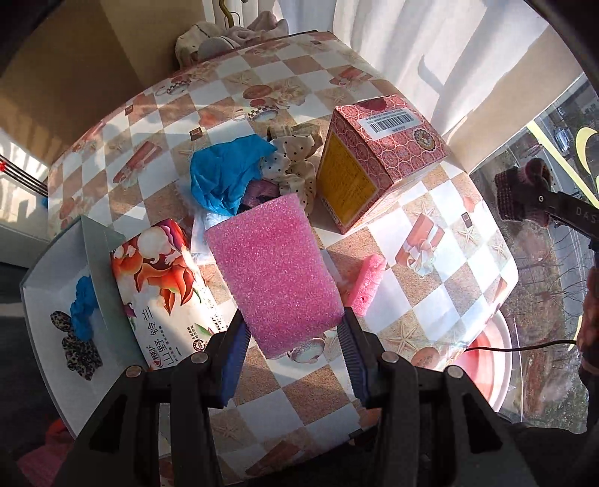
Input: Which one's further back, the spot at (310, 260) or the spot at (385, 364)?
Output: spot at (310, 260)
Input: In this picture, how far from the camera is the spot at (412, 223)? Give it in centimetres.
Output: 30
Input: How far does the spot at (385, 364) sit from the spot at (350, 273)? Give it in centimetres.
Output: 21
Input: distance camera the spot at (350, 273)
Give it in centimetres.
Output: 28
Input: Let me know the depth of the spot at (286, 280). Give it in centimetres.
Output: 10
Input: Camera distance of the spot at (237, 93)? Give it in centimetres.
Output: 33
